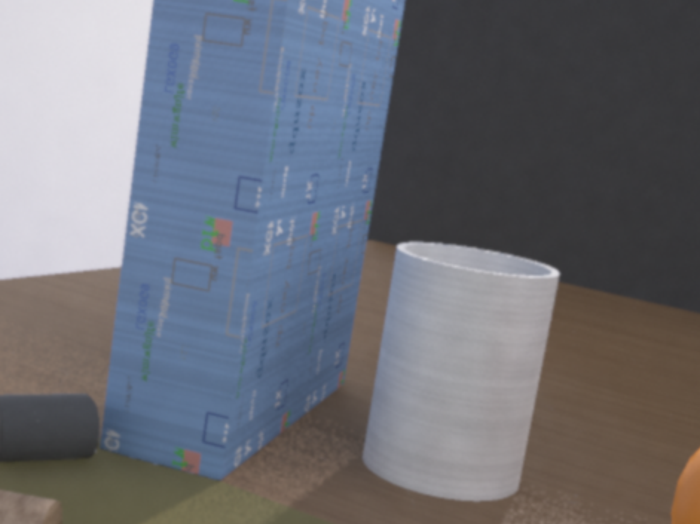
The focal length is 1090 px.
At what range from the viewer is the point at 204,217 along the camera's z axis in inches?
17.37

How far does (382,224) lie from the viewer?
127.6 centimetres

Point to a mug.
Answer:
(458, 370)

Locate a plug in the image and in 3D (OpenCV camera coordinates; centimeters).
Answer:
(31, 428), at (-12.7, 6.6, 42.8)

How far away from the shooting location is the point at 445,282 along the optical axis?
0.466 meters

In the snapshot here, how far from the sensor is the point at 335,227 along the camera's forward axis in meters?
0.551

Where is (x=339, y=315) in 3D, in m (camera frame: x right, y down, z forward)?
(-0.006, 0.029, 0.593)

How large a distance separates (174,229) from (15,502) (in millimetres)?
143

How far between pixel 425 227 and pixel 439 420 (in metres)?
0.787

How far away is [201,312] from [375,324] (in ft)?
1.248

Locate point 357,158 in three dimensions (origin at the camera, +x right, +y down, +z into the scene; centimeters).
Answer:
(0.4, -5.4, 56.7)

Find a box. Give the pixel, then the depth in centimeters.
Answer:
(254, 143), 43.2 centimeters

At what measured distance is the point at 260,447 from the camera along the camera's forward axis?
0.499 metres

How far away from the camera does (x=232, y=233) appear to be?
43.9 centimetres

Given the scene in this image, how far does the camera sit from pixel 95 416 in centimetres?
44.4

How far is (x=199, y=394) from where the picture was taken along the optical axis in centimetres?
45.0
